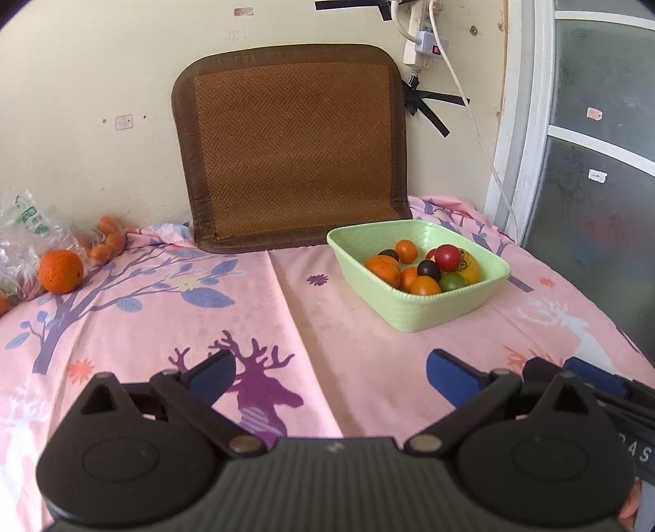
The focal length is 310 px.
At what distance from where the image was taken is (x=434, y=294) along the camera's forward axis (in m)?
0.24

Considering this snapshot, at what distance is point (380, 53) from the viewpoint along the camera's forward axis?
0.41 metres

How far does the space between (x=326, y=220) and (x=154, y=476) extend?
497 mm

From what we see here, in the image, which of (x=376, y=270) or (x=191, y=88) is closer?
(x=376, y=270)

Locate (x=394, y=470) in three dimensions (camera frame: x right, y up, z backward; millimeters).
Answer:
(11, -36, -50)

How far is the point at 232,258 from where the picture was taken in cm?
41.2

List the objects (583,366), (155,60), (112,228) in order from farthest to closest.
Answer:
(112,228)
(155,60)
(583,366)

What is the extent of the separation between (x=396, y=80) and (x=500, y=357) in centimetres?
46.9

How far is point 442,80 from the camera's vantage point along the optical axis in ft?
1.56

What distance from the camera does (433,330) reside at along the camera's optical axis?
0.951 ft

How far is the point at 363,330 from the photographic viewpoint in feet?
0.94

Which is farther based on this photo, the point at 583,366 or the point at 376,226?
the point at 376,226

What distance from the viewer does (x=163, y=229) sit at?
0.45 m

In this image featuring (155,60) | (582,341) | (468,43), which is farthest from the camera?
(468,43)

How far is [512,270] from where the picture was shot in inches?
16.32

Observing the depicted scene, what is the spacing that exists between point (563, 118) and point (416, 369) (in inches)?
22.44

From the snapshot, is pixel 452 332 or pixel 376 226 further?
pixel 376 226

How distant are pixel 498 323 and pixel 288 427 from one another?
0.24 m

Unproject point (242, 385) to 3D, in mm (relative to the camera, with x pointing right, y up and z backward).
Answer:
(-72, -81, -222)

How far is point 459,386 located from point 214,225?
47.3cm

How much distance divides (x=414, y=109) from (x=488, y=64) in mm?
239

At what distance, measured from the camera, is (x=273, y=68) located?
382 millimetres

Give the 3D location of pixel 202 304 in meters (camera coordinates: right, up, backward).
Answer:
(-0.144, -0.024, -0.308)
